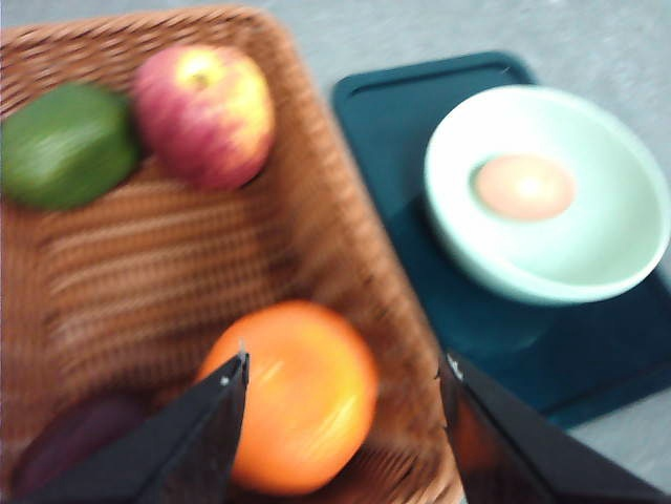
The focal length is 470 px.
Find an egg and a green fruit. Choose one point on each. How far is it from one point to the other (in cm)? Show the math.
Egg: at (522, 186), depth ≈ 32.0 cm
Green fruit: at (70, 146), depth ≈ 23.7 cm
Gap across the image ≈ 25.4 cm
Depth gap = 32.0 − 23.7 = 8.3 cm
Total distance = √(gap across the image² + depth gap²) = √(25.4² + 8.3²) = 26.7 cm
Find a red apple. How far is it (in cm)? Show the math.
Location: (203, 104)
Edges: (203, 45), (203, 187)
Apparent size = 187 − 45 = 142 px
Real size ≈ 7.6 cm
Distance = focal length × real size ÷ apparent size = 470 × 7.6 ÷ 142 = 25.2 cm
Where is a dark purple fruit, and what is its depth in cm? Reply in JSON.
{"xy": [89, 425], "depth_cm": 17.7}
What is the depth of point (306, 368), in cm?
19.5
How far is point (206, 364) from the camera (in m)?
0.208
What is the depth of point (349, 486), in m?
0.213
